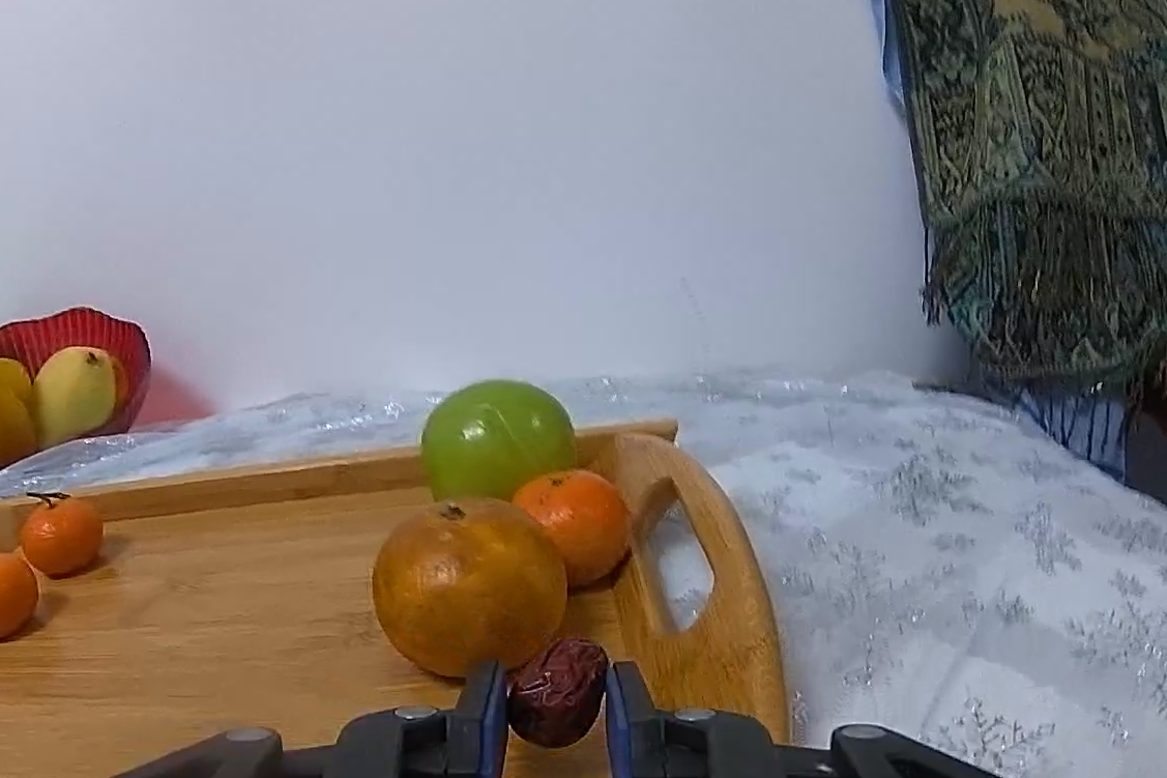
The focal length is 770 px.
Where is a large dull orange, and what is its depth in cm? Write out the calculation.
Location: (464, 580)
Opposite edges: (374, 606), (564, 566)
Span in pixels = sqrt((564 - 374)^2 + (606 - 566)^2) = 194 px
Actual span ≈ 5.2 cm
Depth = focal length * actual span / span in pixels = 770 * 5.2 / 194 = 20.6 cm
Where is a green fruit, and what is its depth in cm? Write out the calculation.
Location: (493, 435)
Opposite edges: (421, 440), (575, 440)
Span in pixels = 575 - 421 = 154 px
Actual span ≈ 5.7 cm
Depth = focal length * actual span / span in pixels = 770 * 5.7 / 154 = 28.5 cm
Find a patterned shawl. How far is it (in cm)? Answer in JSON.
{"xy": [1126, 141], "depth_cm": 48.7}
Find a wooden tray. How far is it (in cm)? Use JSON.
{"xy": [223, 608], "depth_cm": 26.2}
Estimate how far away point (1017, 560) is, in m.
0.26
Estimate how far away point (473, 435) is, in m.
0.27
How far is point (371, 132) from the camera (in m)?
0.62
